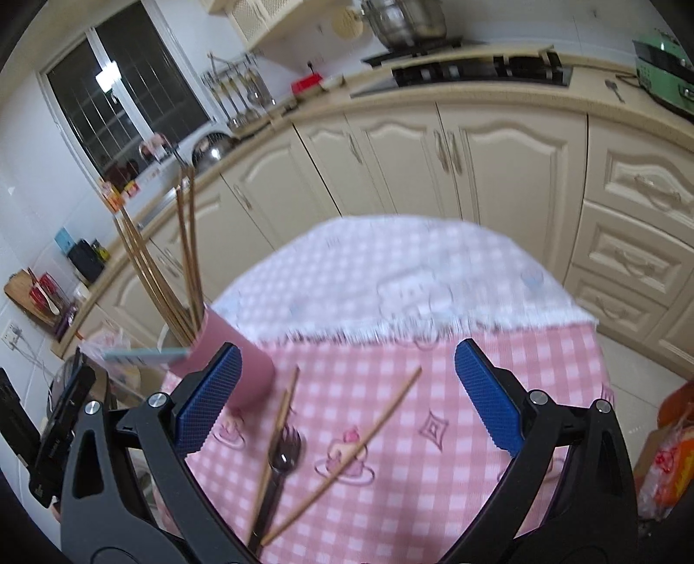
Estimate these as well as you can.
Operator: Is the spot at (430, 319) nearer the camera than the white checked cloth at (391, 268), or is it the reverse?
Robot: The spot at (430, 319)
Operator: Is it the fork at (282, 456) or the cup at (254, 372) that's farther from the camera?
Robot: The cup
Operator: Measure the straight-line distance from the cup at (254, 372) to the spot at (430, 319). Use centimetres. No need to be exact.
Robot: 19 cm
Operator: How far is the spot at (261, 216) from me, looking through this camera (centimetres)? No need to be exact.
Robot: 124 cm
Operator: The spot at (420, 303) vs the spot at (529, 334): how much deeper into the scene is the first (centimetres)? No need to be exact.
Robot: 7 cm
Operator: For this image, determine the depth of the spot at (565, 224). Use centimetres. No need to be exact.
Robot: 54 cm
